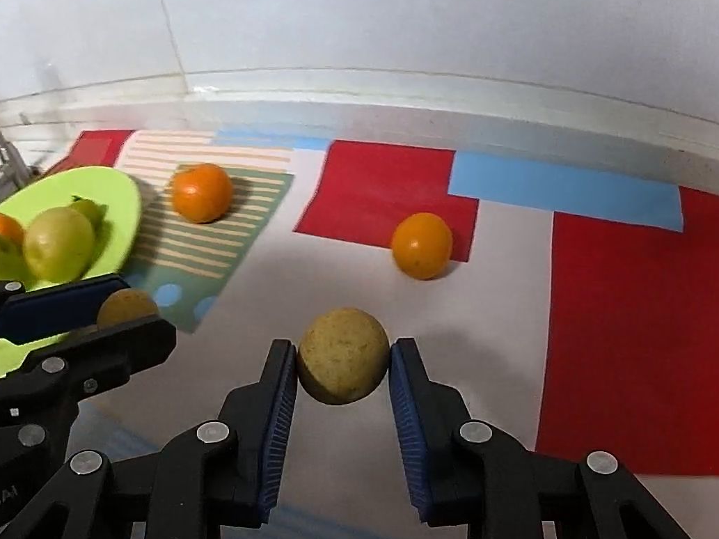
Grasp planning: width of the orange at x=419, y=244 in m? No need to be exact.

Roughly 0.03 m.

